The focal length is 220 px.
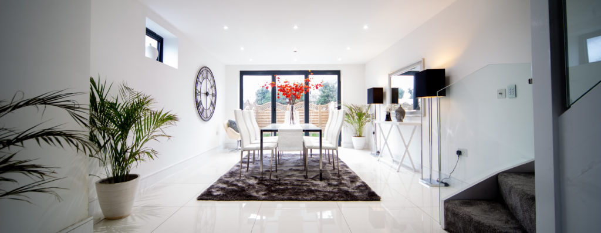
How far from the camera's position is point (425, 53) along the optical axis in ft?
10.8

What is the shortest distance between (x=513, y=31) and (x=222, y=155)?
4.96 m

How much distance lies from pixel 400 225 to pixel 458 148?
78 cm

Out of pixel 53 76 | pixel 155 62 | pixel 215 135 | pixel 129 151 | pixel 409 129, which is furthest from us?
pixel 215 135

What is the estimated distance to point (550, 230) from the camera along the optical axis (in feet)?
3.17

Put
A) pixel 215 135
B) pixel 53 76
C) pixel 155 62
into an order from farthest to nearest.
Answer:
pixel 215 135, pixel 155 62, pixel 53 76

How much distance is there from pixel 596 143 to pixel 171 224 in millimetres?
2545

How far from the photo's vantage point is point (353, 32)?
3.63m

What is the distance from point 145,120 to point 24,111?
3.00 feet

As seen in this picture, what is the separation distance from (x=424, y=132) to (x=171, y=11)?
4006 mm

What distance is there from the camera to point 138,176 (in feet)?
6.72

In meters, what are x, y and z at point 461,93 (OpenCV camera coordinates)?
(1.37, -0.19, 1.84)

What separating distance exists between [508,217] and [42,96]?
3051 mm

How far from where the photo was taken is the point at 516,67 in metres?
1.31

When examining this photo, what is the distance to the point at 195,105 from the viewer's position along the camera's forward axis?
4.08 m

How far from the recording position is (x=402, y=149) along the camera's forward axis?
12.8ft

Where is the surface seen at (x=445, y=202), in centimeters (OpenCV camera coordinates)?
(115, 68, 172)

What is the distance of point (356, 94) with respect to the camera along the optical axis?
5926 millimetres

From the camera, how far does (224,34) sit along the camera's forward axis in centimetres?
373

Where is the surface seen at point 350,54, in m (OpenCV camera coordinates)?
(1.16, -1.42, 4.98)

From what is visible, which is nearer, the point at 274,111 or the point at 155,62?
the point at 155,62

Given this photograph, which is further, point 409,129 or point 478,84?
point 409,129

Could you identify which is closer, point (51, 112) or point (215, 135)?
point (51, 112)
